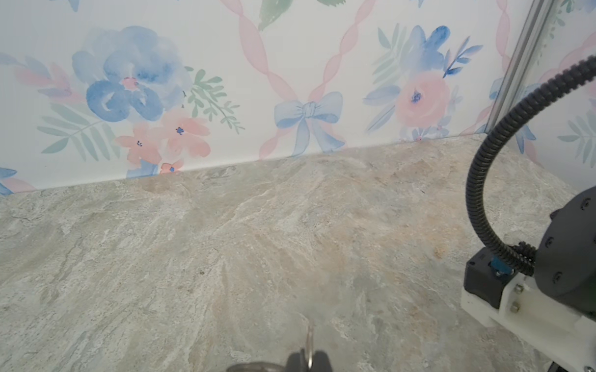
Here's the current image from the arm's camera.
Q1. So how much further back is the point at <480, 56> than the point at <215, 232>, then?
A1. Approx. 235 millimeters

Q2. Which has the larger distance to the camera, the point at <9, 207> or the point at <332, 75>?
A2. The point at <332, 75>

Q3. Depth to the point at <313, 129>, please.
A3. Approx. 662 millimeters

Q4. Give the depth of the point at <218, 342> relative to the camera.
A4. Approx. 337 millimeters

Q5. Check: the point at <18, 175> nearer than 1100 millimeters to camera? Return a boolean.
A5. True

